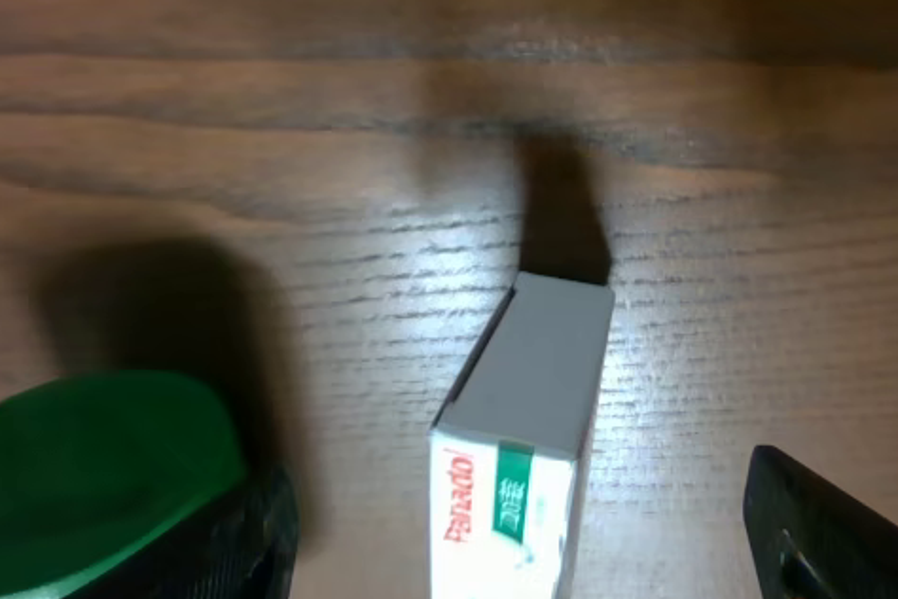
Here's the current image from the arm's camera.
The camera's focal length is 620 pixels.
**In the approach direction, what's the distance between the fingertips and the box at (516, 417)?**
0.2 inches

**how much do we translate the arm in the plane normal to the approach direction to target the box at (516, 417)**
right by 0.1 inches and up by 0.5 inches

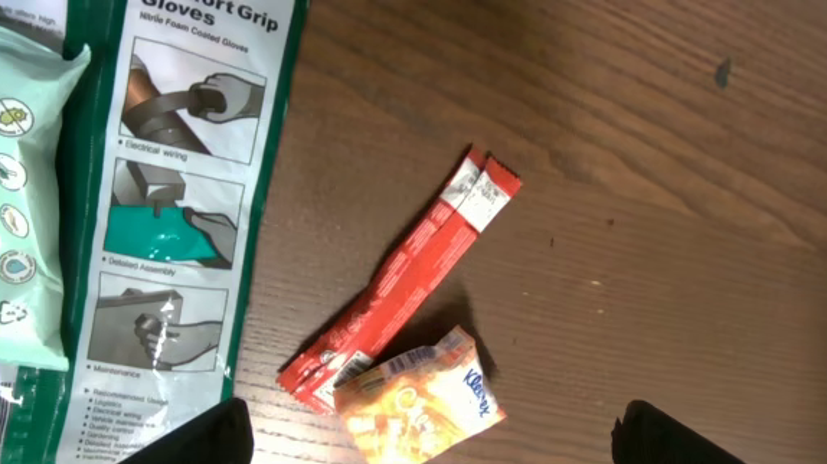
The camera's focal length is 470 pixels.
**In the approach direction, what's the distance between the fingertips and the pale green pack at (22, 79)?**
3.8 inches

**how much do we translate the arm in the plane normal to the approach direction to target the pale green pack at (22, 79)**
left by 5.4 inches and up by 2.3 inches

